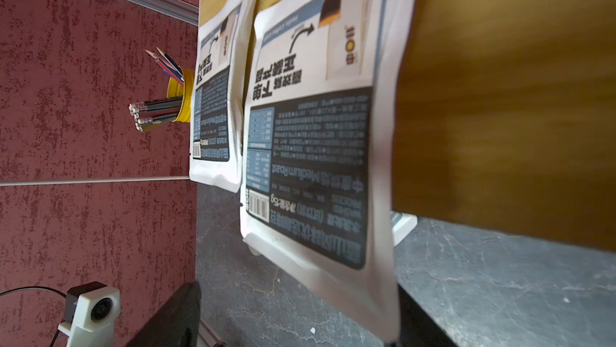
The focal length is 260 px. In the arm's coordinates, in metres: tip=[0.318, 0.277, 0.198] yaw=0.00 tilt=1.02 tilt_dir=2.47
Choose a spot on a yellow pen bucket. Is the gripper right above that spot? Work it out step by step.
Yellow pen bucket: at (182, 117)
Going straight down, the gripper lands at: (465, 234)
Error right in the image ≈ -0.368 m
Error up in the image ≈ 0.137 m
Image right, in the arm's axes = (cos(yaw), sin(yaw)) = (cos(0.00), sin(0.00)) = (1.000, 0.000)
Image up, in the arm's axes = (-sin(yaw), cos(yaw)) = (0.000, 1.000)
Move = error right · image right + error up · image up = -0.368 · (1.000, 0.000) + 0.137 · (0.000, 1.000) = (-0.368, 0.137) m
Goal = tip + move = (0.318, 0.277) + (-0.368, 0.137) = (-0.050, 0.414) m
Length of the move = √((-0.368)² + 0.137²) = 0.393 m
Lined up (within 0.02 m)? 0.393 ≥ 0.02, so no
